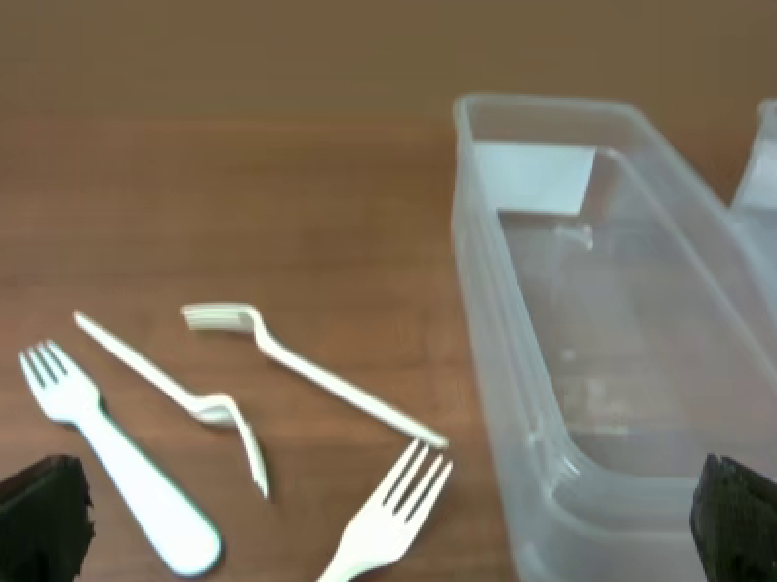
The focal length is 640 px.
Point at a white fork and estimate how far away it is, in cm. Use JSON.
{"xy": [381, 532], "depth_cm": 28.0}
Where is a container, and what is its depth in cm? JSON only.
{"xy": [647, 372], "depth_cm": 37.8}
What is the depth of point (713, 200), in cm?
35.7
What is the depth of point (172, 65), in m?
0.567
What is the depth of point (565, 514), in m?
0.219
